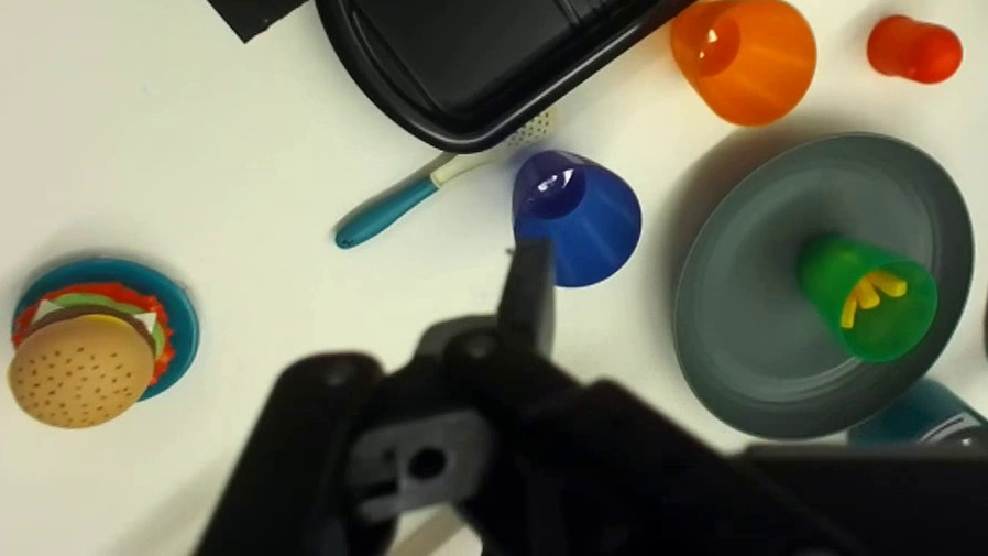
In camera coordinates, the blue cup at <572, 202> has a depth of 485 millimeters.
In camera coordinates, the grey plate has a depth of 628 millimeters.
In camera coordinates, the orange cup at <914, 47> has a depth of 552 millimeters.
